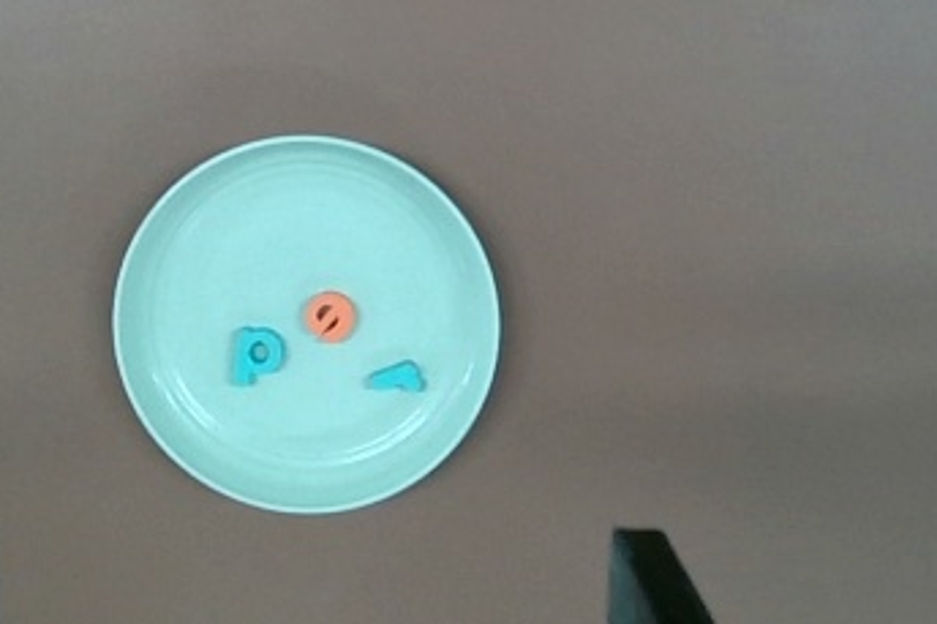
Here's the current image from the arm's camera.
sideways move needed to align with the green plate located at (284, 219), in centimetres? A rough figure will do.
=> 4 cm left to line up with the green plate located at (284, 219).
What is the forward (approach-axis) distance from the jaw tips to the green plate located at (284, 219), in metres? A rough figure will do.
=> 0.39 m from the fingertips.
